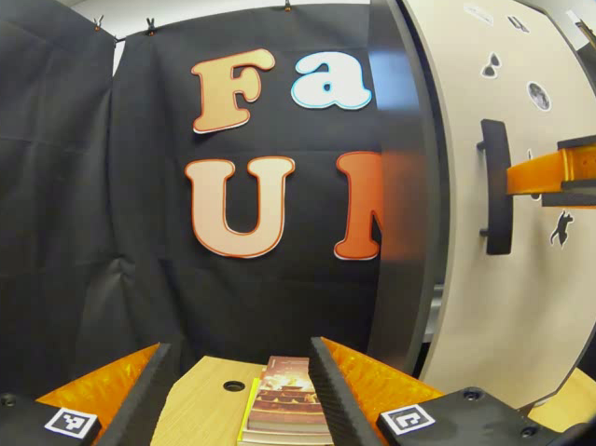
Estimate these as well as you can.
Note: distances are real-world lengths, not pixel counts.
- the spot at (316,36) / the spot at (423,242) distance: 85.0 cm
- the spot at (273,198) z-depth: 77.2 cm
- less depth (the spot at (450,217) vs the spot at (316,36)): the spot at (450,217)
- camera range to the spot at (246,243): 78.3 cm
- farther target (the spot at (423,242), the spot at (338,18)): the spot at (338,18)
